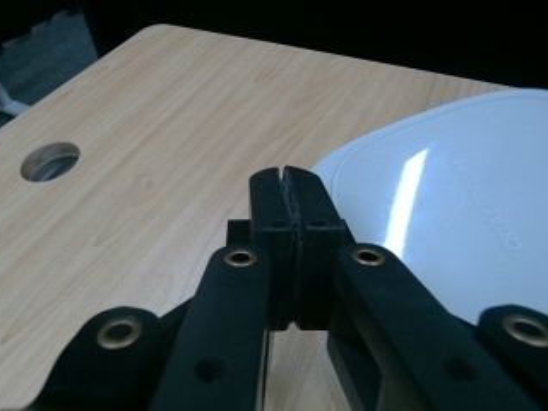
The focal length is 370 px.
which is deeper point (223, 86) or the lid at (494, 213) point (223, 86)
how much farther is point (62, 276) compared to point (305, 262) 15.1 cm
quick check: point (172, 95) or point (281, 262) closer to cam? point (281, 262)
